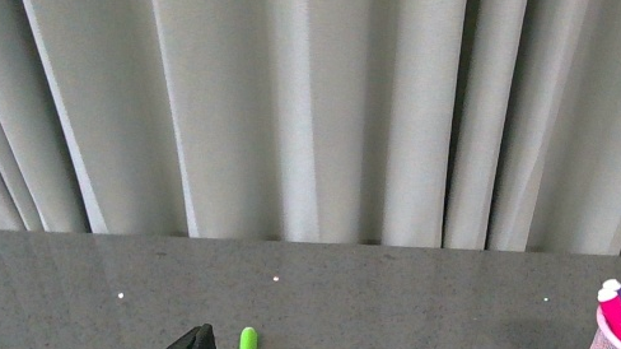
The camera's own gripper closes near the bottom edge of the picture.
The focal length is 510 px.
Question for the scene: gripper goes 50cm ahead in its facing direction — is the pink pen at (612, 306) still beyond it?
(A) No
(B) Yes
=> (A) No
I'm aiming for the pink pen at (612, 306): left or right from here?
(A) left
(B) right
=> (B) right
